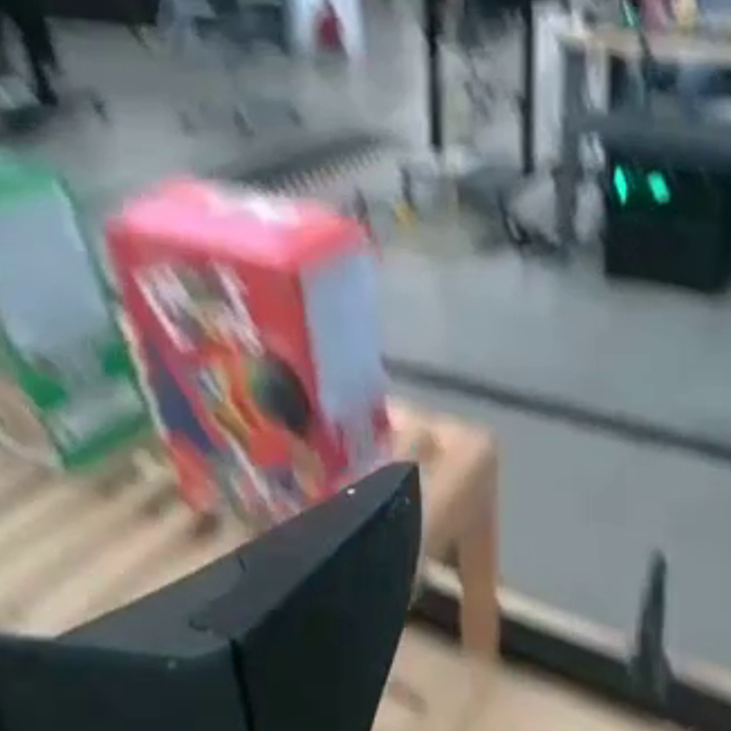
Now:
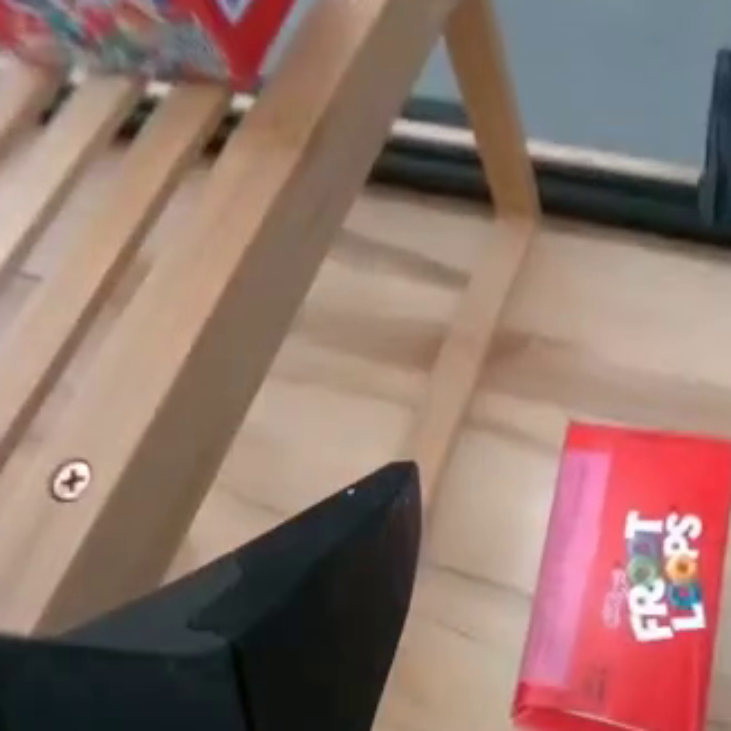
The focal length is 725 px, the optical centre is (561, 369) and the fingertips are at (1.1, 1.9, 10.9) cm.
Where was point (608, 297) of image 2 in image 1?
out of view
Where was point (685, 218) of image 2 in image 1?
[613, 680]
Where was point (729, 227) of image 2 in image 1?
[649, 697]
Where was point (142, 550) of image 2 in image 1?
out of view
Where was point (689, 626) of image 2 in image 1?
out of view
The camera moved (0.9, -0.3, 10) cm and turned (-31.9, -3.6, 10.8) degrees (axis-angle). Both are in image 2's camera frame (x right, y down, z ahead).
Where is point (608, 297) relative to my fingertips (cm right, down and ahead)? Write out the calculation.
In image 1: out of view, so can't triangulate
Depth by eye ≈ 35.0 cm
Right of the camera = (x − centre x) × depth ÷ focal length = (608 − 561) × 35.0 ÷ 725 = 2.3 cm
Down from the camera = (y − centre y) × depth ÷ focal length = (297 − 369) × 35.0 ÷ 725 = -3.5 cm
Offset = (right, down, depth) − fingertips = (2.3, -3.5, 35.0) − (1.1, 1.9, 10.9) = (1.2, -5.4, 24.1) cm
Would the fingertips close on that exact spot? no
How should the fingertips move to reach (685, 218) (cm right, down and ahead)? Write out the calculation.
In image 1: (613, 680)
Lens distortion: small, but the parallax is too slight for a reliable depth
Depth by eye ≈ 34.4 cm
Right of the camera = (x − centre x) × depth ÷ focal length = (685 − 561) × 34.4 ÷ 725 = 5.9 cm
Down from the camera = (y − centre y) × depth ÷ focal length = (218 − 369) × 34.4 ÷ 725 = -7.2 cm
Offset = (right, down, depth) − fingertips = (5.9, -7.2, 34.4) − (1.1, 1.9, 10.9) = (4.8, -9.1, 23.5) cm
Would the fingertips close on that exact spot? no
